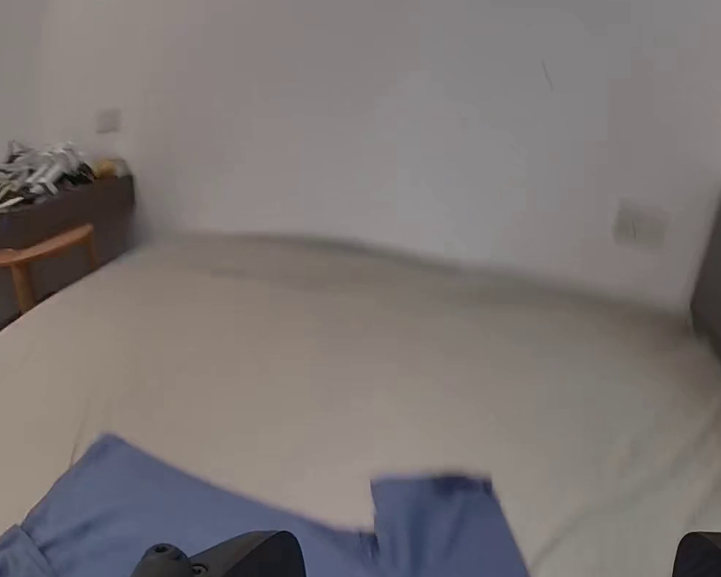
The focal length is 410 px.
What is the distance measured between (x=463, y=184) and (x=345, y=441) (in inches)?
37.09

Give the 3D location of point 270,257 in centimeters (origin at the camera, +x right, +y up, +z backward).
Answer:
(-30.3, 10.8, -139.5)

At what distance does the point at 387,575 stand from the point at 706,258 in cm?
133.3

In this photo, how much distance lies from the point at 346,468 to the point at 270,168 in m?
1.191

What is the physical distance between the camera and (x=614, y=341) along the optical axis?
2.960 ft

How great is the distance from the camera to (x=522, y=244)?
1.273 metres

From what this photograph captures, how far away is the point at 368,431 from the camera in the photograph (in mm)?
631

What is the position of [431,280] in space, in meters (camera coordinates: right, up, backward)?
(0.207, 0.025, -1.219)

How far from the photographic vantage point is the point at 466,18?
1.099 m

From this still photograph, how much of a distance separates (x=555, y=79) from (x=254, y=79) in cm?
101.1

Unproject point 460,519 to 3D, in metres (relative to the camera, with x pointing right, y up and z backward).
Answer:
(0.114, -0.294, -0.461)

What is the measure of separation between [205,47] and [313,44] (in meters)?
0.466

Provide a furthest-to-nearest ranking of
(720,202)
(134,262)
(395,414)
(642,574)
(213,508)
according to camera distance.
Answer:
1. (134,262)
2. (720,202)
3. (395,414)
4. (213,508)
5. (642,574)

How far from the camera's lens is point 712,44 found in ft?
2.717

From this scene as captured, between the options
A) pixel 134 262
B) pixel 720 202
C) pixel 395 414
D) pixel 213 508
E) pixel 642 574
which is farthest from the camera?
pixel 134 262

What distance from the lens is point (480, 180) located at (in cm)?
125.7

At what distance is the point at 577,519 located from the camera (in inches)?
17.21

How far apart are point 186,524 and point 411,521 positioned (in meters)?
0.300

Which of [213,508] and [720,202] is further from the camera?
[720,202]

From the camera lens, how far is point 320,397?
2.352 feet

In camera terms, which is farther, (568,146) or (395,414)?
(568,146)

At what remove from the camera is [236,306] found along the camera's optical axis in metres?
1.056
